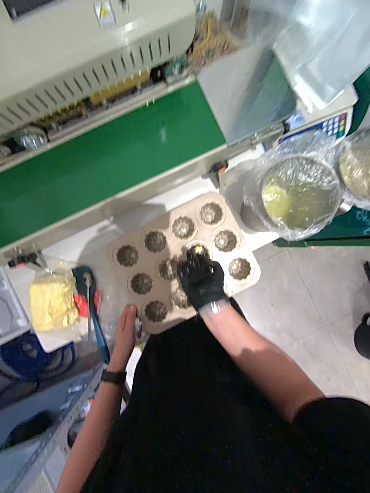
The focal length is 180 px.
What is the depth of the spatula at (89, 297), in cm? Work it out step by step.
Endpoints: (81, 265), (104, 363)
Real size ≈ 26.8 cm
Size in pixels = √((104 - 81)² + (363 - 265)²) = 101 px
Distance from the camera = focal length × real size / size in pixels = 180 × 26.8 / 101 = 47.8 cm
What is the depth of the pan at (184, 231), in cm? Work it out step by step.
Endpoints: (125, 292), (242, 231)
Real size ≈ 34.4 cm
Size in pixels = √((242 - 125)² + (292 - 231)²) = 132 px
Distance from the camera = focal length × real size / size in pixels = 180 × 34.4 / 132 = 46.9 cm
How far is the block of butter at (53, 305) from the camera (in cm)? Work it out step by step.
Endpoints: (52, 271), (52, 331)
Real size ≈ 15.3 cm
Size in pixels = 331 - 271 = 60 px
Distance from the camera = focal length × real size / size in pixels = 180 × 15.3 / 60 = 45.9 cm
